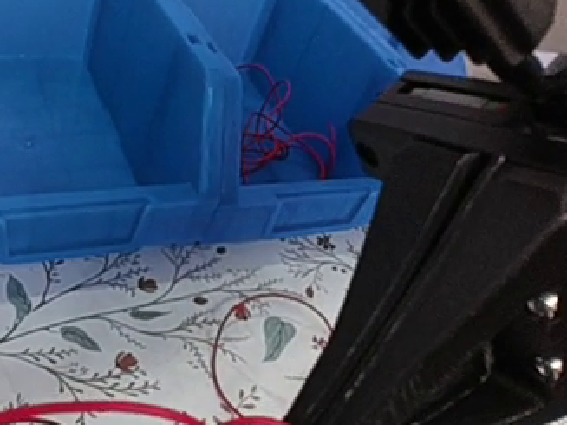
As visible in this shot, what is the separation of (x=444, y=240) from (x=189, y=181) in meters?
0.210

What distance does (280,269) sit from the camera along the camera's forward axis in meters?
0.373

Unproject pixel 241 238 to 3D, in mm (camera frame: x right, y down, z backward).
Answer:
(-24, 15, -343)

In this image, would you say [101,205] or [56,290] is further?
[56,290]

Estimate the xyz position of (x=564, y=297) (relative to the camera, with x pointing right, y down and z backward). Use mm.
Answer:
(55, 16, -106)

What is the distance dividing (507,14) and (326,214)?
29.0cm

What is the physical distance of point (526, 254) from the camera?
0.098 metres

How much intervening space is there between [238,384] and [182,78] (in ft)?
0.537

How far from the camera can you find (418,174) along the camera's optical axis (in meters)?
0.124

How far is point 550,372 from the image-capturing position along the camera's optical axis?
0.119 meters

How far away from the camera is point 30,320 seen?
27.7 cm

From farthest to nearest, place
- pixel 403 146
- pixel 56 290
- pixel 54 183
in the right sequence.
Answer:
pixel 54 183 → pixel 56 290 → pixel 403 146

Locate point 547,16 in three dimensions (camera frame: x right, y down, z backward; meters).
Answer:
(0.043, -0.030, -0.085)

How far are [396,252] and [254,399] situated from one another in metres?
0.204

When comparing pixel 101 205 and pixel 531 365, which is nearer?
pixel 531 365

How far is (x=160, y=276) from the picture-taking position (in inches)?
13.06

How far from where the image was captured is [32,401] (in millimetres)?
246

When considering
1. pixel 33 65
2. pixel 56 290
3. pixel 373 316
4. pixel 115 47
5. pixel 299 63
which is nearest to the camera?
pixel 373 316

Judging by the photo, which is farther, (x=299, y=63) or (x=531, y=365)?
(x=299, y=63)

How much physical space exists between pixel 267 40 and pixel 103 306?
0.960ft

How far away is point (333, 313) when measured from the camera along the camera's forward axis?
364mm

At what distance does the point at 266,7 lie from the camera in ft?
1.611

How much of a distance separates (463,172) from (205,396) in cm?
21.1
